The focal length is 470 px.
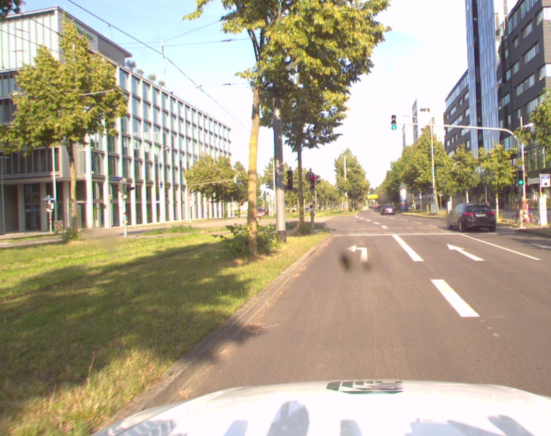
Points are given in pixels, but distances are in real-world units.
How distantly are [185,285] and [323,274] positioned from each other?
284 centimetres

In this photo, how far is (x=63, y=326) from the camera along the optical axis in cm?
618

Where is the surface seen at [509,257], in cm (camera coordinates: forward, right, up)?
(1169, 633, -105)

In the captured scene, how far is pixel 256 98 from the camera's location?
508 inches

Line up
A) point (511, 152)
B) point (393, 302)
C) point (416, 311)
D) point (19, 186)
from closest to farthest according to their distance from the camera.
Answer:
point (416, 311) → point (393, 302) → point (511, 152) → point (19, 186)

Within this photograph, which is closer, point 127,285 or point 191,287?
point 191,287

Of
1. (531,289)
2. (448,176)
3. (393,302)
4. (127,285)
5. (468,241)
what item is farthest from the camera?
(448,176)

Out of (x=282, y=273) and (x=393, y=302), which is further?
(x=282, y=273)

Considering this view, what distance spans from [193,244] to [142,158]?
68.0m

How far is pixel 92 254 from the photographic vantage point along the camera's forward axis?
1764cm

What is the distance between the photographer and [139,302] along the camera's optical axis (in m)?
7.48

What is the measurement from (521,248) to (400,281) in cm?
744

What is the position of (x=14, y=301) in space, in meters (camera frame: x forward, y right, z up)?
(8.71, -4.20, -1.35)

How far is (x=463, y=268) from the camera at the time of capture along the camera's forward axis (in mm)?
9892

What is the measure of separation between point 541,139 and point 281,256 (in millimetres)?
14787

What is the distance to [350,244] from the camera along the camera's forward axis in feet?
56.1

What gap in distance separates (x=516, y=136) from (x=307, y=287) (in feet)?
56.3

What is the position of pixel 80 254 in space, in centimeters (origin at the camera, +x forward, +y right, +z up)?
(1753, -647, -121)

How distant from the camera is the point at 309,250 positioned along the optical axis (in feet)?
44.7

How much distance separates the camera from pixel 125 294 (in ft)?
27.3

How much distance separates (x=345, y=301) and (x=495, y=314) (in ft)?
7.45

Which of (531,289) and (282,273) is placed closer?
(531,289)

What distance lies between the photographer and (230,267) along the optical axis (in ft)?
36.3
